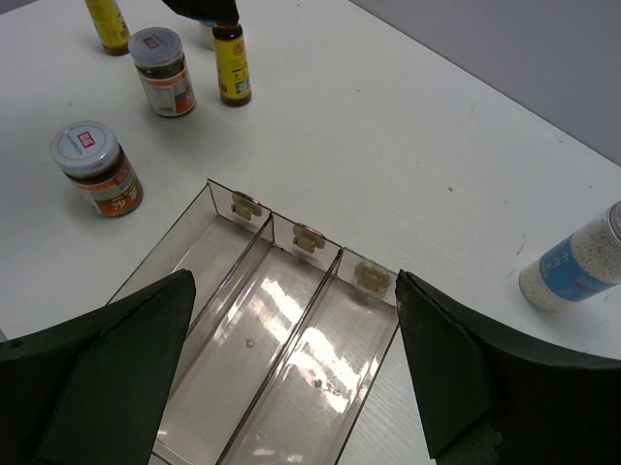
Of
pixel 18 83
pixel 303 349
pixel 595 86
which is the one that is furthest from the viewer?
pixel 18 83

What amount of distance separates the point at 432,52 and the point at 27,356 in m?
0.69

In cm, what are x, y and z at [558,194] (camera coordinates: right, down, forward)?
(33.0, -5.9, 50.1)

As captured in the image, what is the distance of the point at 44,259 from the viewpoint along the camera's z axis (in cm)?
41.2

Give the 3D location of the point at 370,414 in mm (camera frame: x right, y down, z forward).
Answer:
(56, 167, 359)

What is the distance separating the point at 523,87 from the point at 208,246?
510mm

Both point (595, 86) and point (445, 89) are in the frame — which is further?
point (445, 89)

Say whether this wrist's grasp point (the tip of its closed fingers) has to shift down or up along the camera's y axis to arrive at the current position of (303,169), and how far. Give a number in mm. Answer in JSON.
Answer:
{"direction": "up", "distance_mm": 106}

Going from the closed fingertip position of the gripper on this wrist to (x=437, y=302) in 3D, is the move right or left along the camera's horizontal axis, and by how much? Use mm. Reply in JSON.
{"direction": "right", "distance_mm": 44}

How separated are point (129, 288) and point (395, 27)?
0.59 m

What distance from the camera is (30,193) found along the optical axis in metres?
0.45

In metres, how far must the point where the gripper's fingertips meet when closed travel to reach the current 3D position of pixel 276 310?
0.26

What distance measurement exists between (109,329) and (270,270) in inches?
13.18

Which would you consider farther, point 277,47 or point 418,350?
point 277,47

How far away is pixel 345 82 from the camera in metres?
0.58

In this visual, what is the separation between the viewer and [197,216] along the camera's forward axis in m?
0.42

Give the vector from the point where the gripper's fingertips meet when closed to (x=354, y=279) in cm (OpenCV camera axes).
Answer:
(5.2, 2.7, 24.9)

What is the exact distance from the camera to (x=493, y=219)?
47.5 centimetres

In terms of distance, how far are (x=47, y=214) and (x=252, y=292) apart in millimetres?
261

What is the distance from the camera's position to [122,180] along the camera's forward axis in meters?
0.41

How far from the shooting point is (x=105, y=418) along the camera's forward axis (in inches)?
3.41

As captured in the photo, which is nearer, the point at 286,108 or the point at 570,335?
the point at 570,335

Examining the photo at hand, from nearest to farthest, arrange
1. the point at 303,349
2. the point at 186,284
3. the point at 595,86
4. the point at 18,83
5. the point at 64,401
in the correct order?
the point at 64,401 → the point at 186,284 → the point at 303,349 → the point at 595,86 → the point at 18,83

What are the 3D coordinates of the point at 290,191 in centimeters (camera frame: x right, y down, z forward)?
(-2.5, -5.9, 47.5)

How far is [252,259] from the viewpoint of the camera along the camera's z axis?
16.83 inches

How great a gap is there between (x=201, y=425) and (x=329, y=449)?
119mm

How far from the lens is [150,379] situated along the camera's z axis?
0.11 metres
